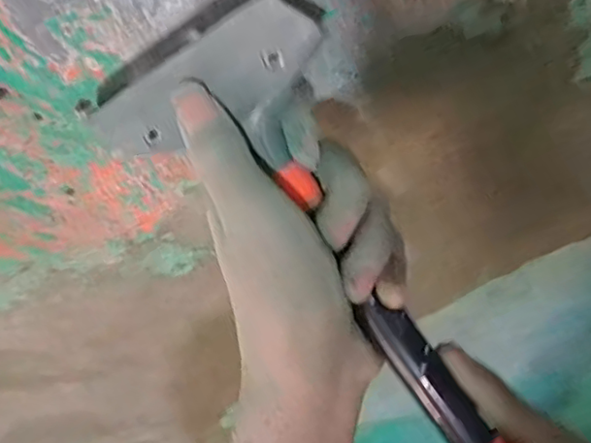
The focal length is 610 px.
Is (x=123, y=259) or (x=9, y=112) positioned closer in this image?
(x=9, y=112)

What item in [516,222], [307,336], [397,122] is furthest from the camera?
[516,222]

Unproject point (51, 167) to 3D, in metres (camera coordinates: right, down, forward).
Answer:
(-0.115, -0.026, 0.296)

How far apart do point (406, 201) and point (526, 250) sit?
177 mm

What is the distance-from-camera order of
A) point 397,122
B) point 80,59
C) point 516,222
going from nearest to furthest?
point 80,59, point 397,122, point 516,222

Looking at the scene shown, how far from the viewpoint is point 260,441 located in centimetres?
23.5

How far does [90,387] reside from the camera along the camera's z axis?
50.5 cm

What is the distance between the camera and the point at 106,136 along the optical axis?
0.858ft

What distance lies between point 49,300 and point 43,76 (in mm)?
183

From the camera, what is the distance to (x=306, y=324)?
0.22 meters

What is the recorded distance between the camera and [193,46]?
0.24 meters

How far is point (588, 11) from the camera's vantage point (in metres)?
0.29

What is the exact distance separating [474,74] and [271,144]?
0.14m

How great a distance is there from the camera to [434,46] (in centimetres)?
29.2

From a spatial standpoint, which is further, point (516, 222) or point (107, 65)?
point (516, 222)

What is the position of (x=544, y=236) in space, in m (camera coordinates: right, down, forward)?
(0.209, 0.012, 0.502)

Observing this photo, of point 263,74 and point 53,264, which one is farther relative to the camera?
point 53,264

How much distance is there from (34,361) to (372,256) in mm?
321

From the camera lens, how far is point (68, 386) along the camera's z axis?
1.649ft

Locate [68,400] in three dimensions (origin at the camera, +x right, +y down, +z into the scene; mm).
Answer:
(-190, 151, 521)

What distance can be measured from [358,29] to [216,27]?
0.07 metres

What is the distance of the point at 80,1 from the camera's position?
22.9 centimetres

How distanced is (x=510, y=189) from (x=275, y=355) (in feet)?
0.92
